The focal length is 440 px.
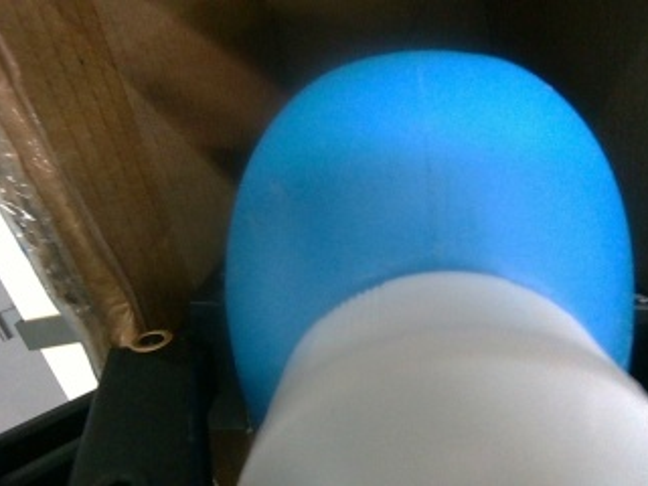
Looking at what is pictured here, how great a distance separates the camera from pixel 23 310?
29.1cm

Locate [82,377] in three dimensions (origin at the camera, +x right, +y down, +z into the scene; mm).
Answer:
(-160, 90, 305)

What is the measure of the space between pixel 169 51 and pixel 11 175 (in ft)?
0.16

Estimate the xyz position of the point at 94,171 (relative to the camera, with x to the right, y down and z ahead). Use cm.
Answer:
(-3.4, -1.1, 6.8)

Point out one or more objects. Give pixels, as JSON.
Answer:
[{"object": "blue bottle", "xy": [428, 203]}]

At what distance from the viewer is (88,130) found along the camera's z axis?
0.220 ft

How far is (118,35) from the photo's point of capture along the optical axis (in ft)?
0.25

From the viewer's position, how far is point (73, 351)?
11.71 inches

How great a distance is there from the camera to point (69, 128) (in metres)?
0.06

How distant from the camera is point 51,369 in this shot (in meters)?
0.33

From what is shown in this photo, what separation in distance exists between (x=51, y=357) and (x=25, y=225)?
294mm

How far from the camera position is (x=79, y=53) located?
0.220 feet

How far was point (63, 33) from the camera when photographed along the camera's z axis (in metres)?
0.06

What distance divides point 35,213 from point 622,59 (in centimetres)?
10.4

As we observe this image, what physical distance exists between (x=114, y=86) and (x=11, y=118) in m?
0.02
